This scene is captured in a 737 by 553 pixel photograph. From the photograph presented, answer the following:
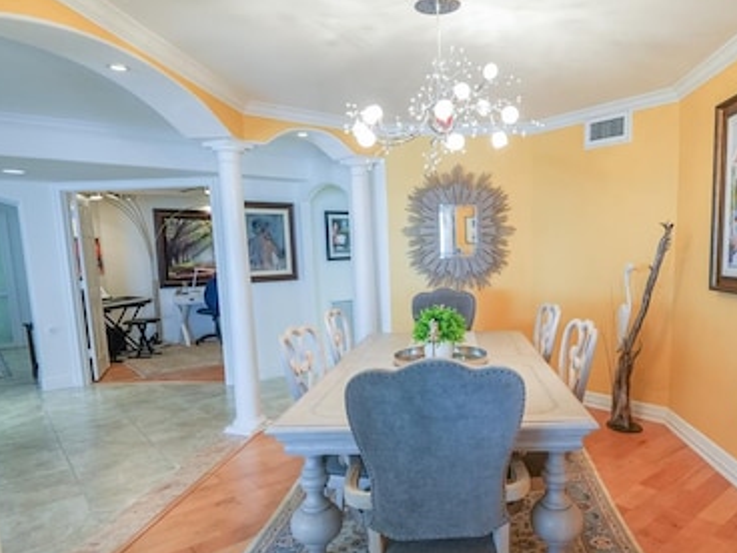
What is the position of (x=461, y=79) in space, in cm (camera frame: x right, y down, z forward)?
(61, -121, 327)

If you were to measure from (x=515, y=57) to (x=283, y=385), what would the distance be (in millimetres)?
3803

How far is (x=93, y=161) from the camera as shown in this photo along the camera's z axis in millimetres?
4790

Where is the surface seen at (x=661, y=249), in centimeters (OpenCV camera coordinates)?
(200, -18, 326)

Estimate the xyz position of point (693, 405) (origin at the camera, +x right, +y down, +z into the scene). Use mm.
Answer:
(2146, 850, 3027)

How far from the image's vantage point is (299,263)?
6019mm

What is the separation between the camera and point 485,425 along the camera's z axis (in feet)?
4.40

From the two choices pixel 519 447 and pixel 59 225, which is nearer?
pixel 519 447

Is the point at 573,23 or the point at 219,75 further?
the point at 219,75

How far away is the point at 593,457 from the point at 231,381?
3778mm

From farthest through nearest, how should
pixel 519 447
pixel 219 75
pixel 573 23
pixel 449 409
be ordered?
1. pixel 219 75
2. pixel 573 23
3. pixel 519 447
4. pixel 449 409

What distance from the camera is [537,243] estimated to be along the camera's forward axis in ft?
14.1

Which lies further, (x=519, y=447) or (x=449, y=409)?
(x=519, y=447)

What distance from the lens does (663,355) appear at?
137 inches

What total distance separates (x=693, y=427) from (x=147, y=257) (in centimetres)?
818

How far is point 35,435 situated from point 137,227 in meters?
5.12

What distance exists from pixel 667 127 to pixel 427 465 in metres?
3.25

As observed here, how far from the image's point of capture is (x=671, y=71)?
309cm

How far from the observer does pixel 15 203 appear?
5.81 metres

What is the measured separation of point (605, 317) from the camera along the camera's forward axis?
3862 mm

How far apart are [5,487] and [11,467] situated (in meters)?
0.37

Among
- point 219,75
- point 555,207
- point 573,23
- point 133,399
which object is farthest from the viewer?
point 133,399

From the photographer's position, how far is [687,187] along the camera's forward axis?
323 centimetres
